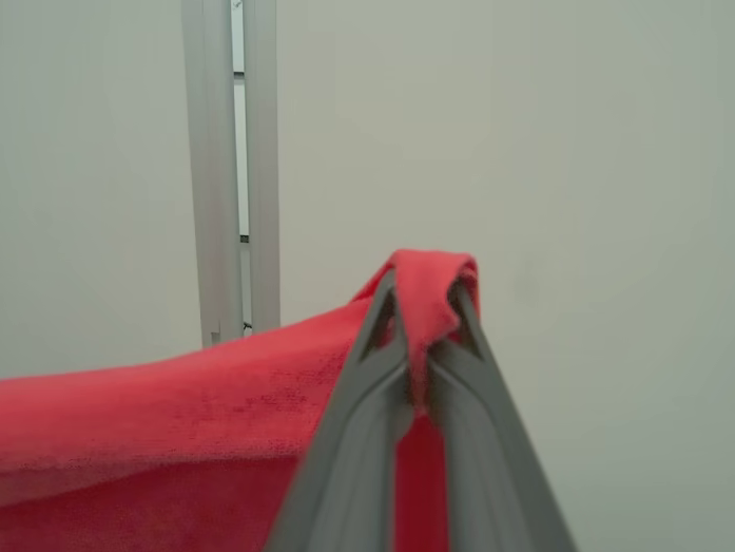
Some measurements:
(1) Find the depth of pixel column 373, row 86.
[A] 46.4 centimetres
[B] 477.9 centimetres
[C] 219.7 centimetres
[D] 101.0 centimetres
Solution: A
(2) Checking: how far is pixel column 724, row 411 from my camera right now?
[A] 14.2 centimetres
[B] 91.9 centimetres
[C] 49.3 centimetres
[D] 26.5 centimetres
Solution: C
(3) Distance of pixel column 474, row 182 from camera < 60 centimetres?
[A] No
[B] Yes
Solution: B
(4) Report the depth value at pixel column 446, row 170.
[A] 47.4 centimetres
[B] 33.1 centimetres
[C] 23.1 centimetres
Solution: A
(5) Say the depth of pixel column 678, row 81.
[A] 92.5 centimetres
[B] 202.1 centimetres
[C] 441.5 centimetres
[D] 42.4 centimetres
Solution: D
